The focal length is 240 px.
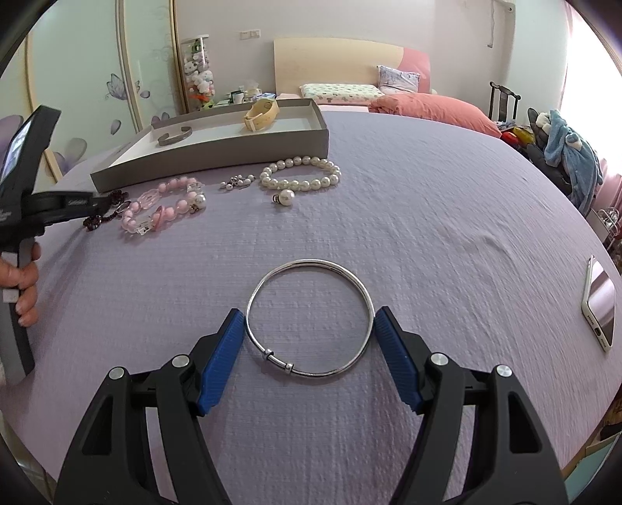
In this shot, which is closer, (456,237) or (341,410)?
(341,410)

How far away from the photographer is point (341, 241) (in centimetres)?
16.4

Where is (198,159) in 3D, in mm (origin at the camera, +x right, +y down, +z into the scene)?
(-124, -102, 230)

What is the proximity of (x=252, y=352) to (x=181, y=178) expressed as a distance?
196 mm

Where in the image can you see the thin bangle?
[309, 318]

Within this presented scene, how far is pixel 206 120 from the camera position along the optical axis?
364mm

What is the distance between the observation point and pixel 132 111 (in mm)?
1009

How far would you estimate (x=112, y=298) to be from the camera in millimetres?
129

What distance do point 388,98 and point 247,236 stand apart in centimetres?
130.3

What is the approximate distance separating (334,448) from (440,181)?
25.7cm

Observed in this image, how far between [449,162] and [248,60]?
85.19 inches

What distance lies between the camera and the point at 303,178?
0.22m

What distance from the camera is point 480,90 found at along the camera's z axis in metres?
1.74

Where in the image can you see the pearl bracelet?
[301, 174]

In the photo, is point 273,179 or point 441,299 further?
point 273,179

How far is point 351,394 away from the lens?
9.7 cm

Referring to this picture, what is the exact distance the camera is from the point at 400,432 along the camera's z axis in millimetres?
81

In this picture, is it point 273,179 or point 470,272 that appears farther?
point 273,179

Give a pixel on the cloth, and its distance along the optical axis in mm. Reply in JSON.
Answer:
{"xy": [428, 217], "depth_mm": 183}

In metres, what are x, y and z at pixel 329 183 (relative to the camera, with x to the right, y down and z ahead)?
(0.017, -0.062, 0.210)
